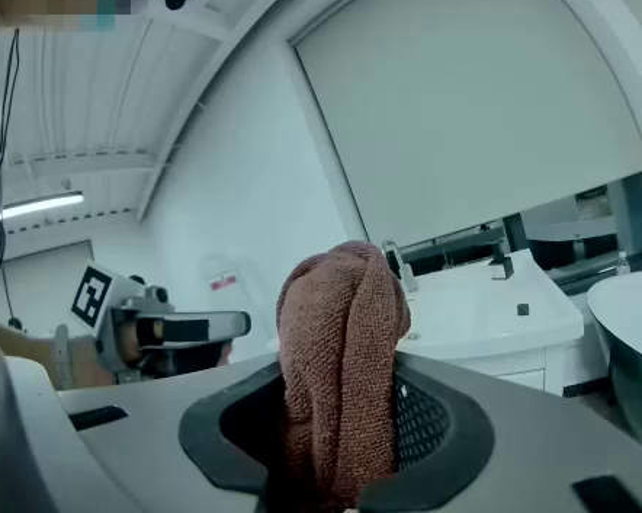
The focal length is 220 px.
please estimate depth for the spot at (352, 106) 106.9cm
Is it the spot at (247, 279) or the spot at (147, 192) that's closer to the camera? the spot at (247, 279)
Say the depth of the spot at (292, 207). 128.4cm
